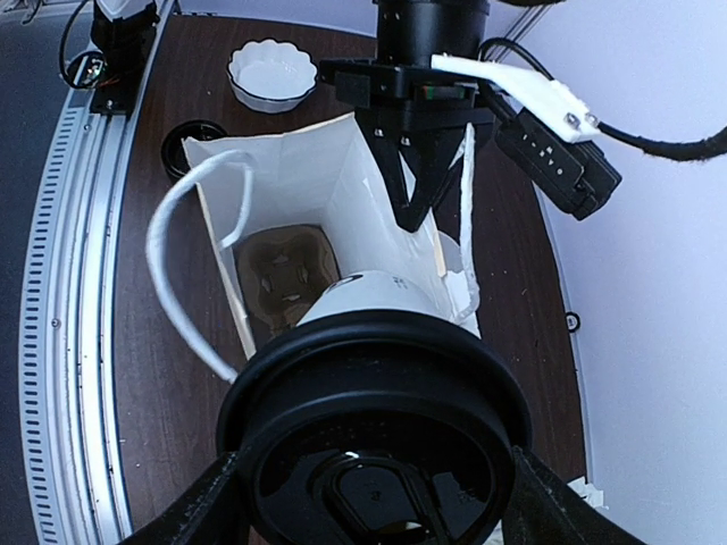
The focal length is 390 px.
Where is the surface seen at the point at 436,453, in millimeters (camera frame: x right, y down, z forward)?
(15, 40, 77)

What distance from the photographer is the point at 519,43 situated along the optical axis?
74.0 cm

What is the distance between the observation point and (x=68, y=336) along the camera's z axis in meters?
0.346

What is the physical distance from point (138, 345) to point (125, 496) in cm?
17.8

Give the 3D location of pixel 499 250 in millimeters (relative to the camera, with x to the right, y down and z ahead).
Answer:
(216, -33, 616)

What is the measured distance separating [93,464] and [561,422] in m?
0.680

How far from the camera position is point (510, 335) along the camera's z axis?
572 mm

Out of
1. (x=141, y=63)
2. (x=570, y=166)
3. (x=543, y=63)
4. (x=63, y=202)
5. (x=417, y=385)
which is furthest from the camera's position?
(x=543, y=63)

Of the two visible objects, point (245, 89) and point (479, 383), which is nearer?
point (479, 383)

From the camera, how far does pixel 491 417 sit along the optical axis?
78 mm

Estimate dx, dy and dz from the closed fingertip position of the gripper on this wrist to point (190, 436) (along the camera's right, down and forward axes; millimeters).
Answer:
(-202, 131, 280)

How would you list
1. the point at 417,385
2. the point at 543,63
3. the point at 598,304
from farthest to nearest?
the point at 543,63 > the point at 598,304 > the point at 417,385

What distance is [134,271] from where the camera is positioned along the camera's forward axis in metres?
0.401

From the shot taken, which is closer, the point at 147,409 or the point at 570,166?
the point at 570,166

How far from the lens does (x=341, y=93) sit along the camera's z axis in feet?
0.567

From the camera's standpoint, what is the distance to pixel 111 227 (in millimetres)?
403

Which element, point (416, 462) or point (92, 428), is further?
point (92, 428)

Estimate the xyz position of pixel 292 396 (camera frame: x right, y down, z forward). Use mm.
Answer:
(-16, 27, 77)

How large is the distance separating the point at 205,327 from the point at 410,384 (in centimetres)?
39.5

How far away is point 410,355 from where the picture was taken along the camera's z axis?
3.30 inches

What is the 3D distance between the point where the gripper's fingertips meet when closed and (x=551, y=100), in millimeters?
151

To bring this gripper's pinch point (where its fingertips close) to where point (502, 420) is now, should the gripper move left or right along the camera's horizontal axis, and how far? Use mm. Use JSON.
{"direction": "right", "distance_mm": 33}

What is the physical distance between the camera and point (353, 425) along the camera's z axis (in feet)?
0.246

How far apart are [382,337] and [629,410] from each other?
2.175 feet

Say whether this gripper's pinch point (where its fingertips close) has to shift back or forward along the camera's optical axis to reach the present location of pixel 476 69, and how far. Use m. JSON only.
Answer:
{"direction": "forward", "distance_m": 0.058}
